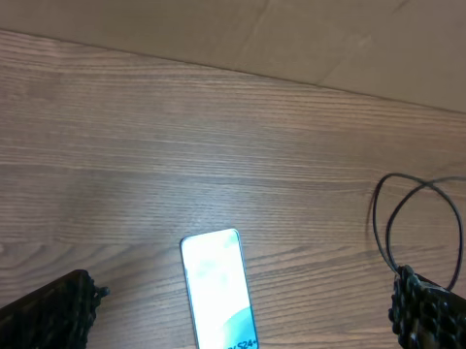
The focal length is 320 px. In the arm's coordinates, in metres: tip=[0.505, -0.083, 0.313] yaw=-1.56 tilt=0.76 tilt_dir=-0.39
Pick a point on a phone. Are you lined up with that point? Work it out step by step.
Phone: at (223, 319)
Where the gripper would land, going straight down: (155, 256)
Gap right in the picture ≈ 0.085 m
Gap up in the picture ≈ -0.075 m
Picture right, in the arm's axes = (cos(yaw), sin(yaw)) = (cos(-1.56), sin(-1.56)) = (0.011, -1.000)
Picture up, in the arm's axes = (-sin(yaw), cos(yaw)) = (1.000, 0.011)
Move = gap right × picture right + gap up × picture up = 0.085 × (0.011, -1.000) + (-0.075) × (1.000, 0.011) = (-0.074, -0.086) m
Goal = tip + move = (0.505, -0.083) + (-0.074, -0.086) = (0.431, -0.169) m
Length of the move = √((-0.074)² + (-0.086)²) = 0.113 m
Lined up (within 0.02 m)? 0.113 ≥ 0.02, so no
